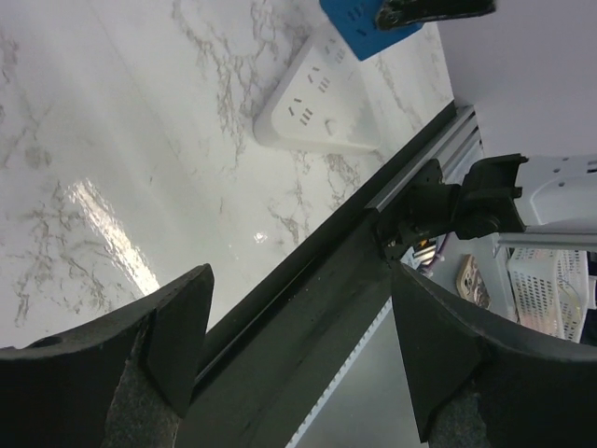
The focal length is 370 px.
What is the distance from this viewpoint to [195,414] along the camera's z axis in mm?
284

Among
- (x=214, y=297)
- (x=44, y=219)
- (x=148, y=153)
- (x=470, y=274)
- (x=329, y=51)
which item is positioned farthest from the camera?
(x=470, y=274)

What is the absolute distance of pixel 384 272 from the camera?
18.42 inches

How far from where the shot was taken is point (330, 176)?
1.316ft

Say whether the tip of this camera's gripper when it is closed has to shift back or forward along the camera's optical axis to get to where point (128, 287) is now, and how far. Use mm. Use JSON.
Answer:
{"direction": "forward", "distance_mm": 102}

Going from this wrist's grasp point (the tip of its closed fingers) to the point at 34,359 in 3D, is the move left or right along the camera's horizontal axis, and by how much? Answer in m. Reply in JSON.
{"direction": "left", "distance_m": 0.037}

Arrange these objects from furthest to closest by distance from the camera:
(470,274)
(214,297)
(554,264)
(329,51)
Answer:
(554,264), (470,274), (329,51), (214,297)

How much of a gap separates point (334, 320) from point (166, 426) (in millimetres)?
313

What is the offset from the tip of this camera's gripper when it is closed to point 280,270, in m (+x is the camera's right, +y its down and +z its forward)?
(-0.021, 0.025, 0.205)

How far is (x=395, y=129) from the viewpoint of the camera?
0.494 meters

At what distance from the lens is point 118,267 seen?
0.247 m

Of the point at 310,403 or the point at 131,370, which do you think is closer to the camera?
the point at 131,370

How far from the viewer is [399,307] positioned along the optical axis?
13.3 centimetres

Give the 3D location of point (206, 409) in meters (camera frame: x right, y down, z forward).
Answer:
(-0.078, 0.147, 0.291)

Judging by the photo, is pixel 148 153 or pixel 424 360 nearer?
pixel 424 360

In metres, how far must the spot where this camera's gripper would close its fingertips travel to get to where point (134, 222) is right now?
0.158

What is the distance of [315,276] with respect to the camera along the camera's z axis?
382 millimetres

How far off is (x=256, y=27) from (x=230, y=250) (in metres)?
0.201

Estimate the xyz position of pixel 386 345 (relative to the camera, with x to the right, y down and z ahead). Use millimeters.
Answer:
(108, 156, 474)

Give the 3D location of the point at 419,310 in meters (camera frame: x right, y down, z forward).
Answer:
(0.035, 0.026, 0.111)

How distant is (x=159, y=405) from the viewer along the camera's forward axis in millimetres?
94

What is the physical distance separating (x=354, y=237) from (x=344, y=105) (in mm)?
152

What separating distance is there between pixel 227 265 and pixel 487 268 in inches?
23.57

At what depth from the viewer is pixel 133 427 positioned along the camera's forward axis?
0.080 m

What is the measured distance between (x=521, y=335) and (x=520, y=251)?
87.7 cm

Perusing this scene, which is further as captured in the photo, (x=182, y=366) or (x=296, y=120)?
(x=296, y=120)
